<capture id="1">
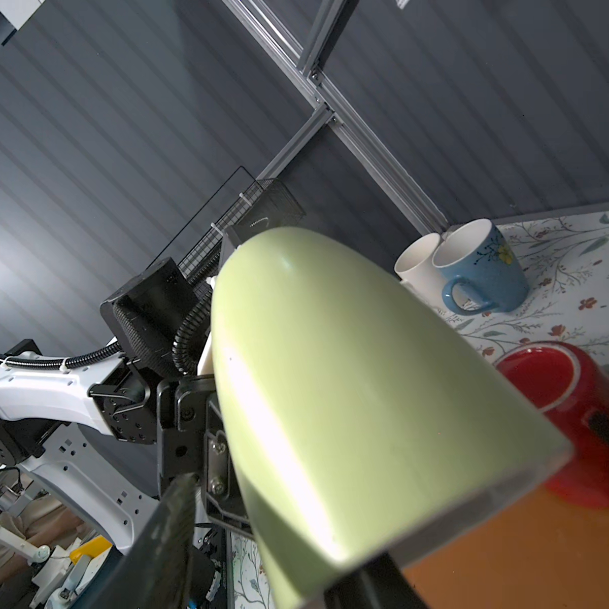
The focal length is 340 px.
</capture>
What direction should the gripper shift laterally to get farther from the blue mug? left
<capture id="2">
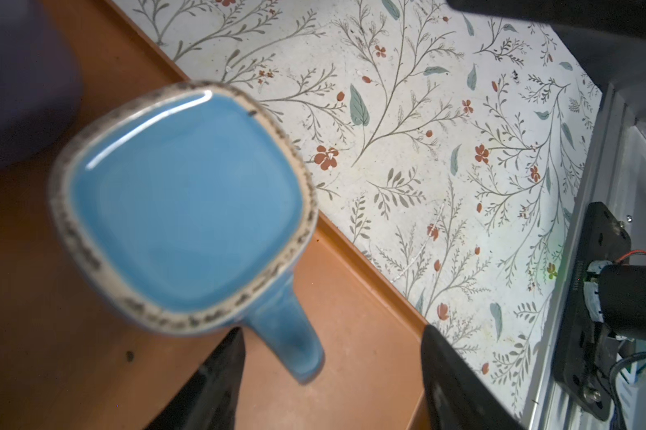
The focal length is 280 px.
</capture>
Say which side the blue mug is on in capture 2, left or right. left
